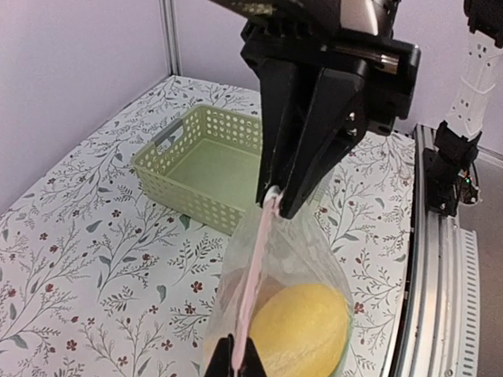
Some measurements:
The distance from the fingertips to the yellow lemon at (298, 333) is 0.095 m.
